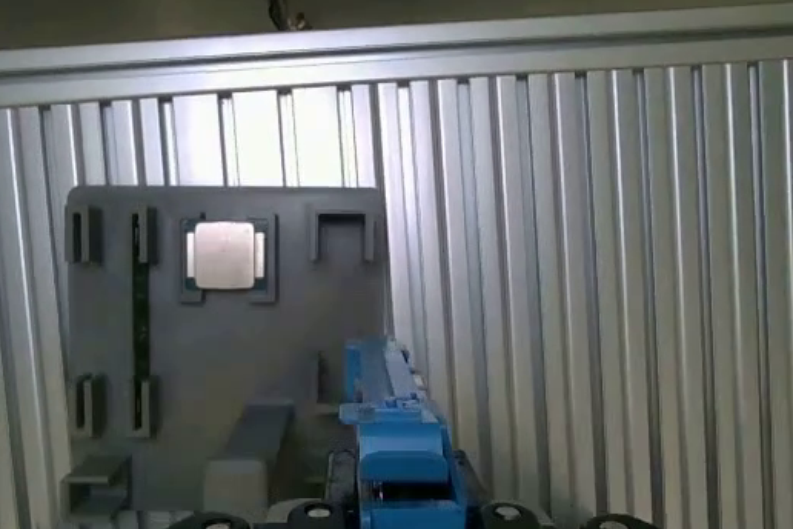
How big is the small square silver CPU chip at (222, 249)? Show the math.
True size ~ 4.2 cm
Endpoints: (222, 222), (222, 288)
Size in the image = 288 - 222 = 66 px
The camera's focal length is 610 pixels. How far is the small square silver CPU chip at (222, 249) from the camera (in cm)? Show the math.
Depth = focal length * true size / size in the image = 610 * 4.2 / 66 = 38.8 cm
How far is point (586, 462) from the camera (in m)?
0.41
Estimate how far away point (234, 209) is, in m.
0.39
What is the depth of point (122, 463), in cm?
38.8
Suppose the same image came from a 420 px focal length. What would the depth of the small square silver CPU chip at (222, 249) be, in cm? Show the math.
Depth = focal length * true size / size in the image = 420 * 4.2 / 66 = 26.7 cm
